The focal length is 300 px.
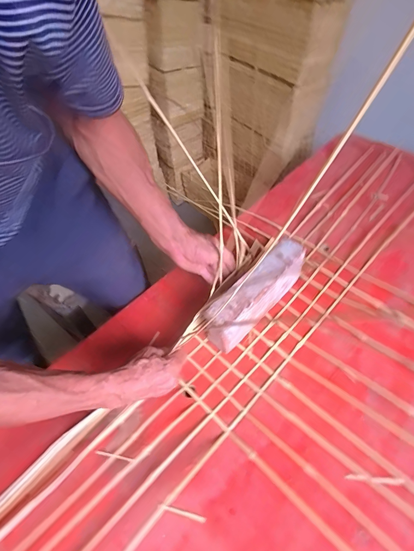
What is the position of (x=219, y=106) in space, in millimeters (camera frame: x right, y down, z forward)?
(54, -719, 1291)

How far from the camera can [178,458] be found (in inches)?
18.63

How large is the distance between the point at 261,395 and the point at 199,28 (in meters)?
1.308

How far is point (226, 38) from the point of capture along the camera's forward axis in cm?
112.6

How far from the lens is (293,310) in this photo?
61.3 centimetres

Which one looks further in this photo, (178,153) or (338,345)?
(178,153)

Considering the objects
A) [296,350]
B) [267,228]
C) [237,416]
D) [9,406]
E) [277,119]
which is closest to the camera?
[9,406]

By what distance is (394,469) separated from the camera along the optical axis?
434 mm

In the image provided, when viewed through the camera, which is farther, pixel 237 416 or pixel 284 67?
pixel 284 67

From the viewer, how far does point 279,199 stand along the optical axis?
831mm

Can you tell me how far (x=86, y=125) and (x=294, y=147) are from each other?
3.205 feet

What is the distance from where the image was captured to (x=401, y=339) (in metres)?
0.552

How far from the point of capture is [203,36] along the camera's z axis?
1.168 m

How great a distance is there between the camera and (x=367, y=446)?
0.455 meters

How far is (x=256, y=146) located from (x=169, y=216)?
0.945 meters

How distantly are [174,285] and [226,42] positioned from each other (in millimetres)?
1003

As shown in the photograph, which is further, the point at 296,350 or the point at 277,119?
the point at 277,119

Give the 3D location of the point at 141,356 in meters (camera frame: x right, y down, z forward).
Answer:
(-0.099, 0.122, 0.459)

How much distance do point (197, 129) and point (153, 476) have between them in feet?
4.525

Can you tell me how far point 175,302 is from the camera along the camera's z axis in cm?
66.3

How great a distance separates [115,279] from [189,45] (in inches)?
41.68

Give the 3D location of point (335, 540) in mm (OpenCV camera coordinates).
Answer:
(157, 324, 371)

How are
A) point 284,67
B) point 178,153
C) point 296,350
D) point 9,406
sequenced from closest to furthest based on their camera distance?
point 9,406
point 296,350
point 284,67
point 178,153
